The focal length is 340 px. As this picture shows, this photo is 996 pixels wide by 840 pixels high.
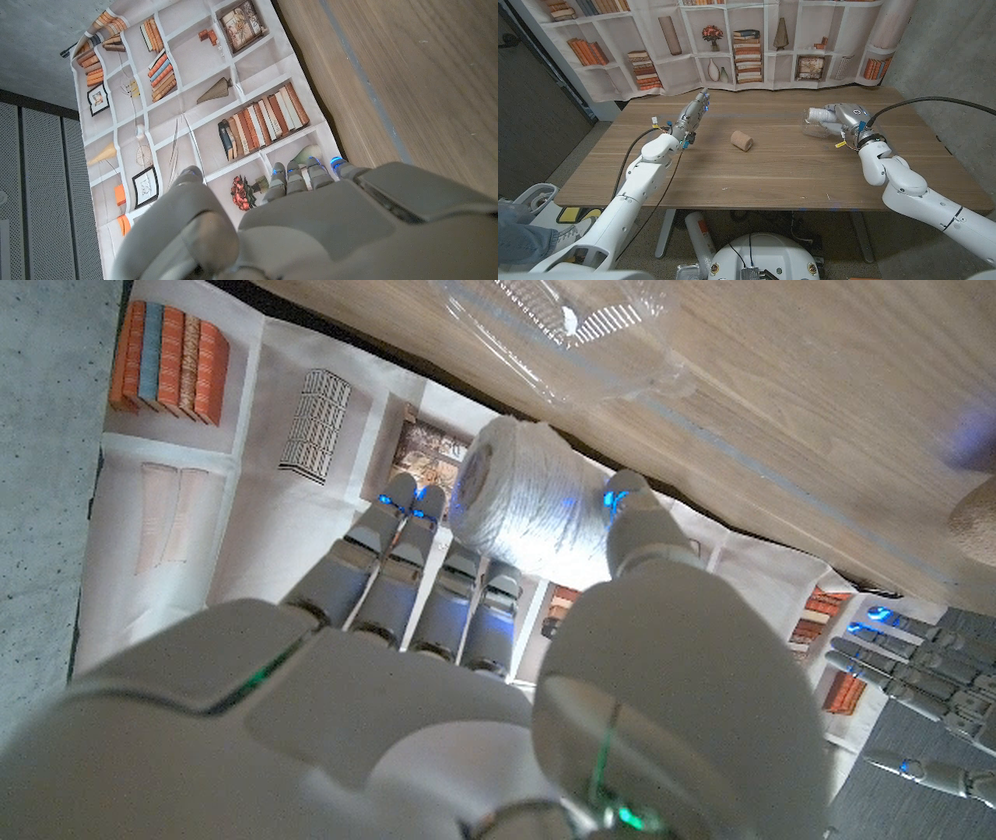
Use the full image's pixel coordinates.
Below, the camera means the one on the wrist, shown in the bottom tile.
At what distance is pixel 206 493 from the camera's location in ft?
1.550

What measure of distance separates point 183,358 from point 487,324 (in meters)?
0.381

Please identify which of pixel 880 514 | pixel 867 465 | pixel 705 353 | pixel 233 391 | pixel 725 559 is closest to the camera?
pixel 705 353

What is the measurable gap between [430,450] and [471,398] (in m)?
0.099

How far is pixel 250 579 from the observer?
0.484 meters

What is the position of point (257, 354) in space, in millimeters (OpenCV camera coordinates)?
(-315, -266, 465)

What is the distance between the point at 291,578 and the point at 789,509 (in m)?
0.713

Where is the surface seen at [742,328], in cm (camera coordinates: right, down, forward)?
(15.9, -13.9, 21.7)

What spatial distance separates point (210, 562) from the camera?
1.591 feet

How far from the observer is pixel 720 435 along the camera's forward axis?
361 mm

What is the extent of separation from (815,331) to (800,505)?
348 millimetres

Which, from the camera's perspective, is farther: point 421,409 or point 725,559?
point 725,559

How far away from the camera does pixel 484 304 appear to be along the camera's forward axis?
26.6 cm

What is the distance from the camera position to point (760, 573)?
2.347 feet

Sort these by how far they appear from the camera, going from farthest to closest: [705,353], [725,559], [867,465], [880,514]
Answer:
[725,559], [880,514], [867,465], [705,353]

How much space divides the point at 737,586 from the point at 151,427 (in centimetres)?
98.9

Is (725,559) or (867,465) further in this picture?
(725,559)

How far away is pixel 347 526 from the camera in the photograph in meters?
0.498

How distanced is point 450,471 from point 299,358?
9.56 inches

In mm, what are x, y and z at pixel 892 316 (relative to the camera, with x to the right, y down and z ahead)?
(201, -117, 173)

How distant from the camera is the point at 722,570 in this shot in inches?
28.27

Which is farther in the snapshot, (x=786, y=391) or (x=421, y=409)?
(x=421, y=409)

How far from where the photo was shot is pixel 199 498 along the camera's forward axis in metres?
0.468
